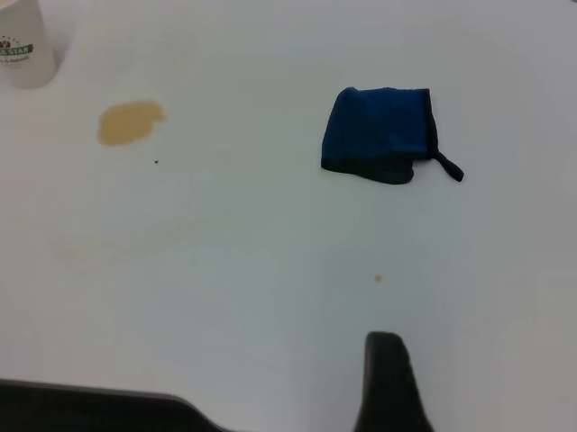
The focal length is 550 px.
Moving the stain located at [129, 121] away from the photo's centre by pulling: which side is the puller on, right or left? left
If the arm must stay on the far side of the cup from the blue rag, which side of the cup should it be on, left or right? left
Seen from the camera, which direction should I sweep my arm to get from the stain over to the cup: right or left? left
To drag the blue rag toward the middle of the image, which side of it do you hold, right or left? left
